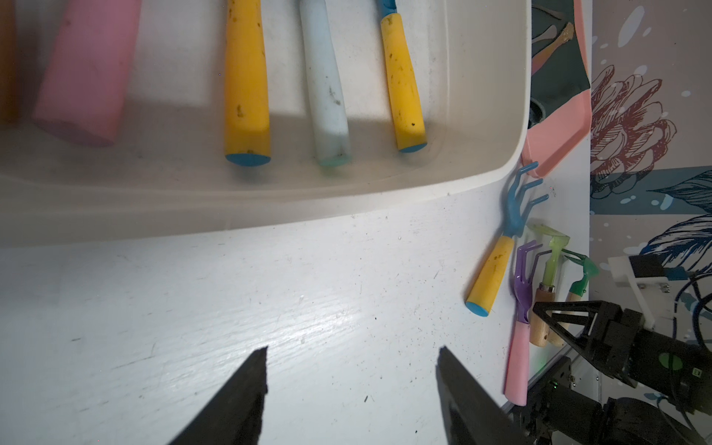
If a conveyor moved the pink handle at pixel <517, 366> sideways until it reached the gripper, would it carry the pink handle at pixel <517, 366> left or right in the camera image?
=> left
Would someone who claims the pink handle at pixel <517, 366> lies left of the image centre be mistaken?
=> yes
